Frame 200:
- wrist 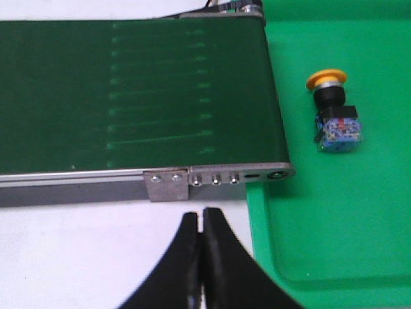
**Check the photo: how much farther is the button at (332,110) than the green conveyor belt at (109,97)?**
4.9 centimetres.

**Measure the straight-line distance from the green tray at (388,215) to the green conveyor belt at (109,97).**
26.0 centimetres.

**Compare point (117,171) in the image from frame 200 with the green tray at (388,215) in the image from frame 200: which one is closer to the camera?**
Point (117,171) in the image from frame 200.

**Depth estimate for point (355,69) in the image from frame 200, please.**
41.3 centimetres.

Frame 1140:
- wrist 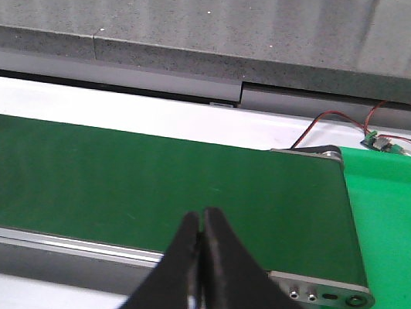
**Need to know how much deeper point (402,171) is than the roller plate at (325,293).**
18.1 centimetres.

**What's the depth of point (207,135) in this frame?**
54.9 centimetres.

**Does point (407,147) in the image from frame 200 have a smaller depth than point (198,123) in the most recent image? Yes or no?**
Yes.

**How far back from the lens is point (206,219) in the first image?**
10.6 centimetres.

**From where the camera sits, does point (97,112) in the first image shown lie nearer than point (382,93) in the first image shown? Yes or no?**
Yes.

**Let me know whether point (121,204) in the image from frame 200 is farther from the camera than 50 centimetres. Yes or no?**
No.

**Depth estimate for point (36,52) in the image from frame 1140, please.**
57.9 centimetres.

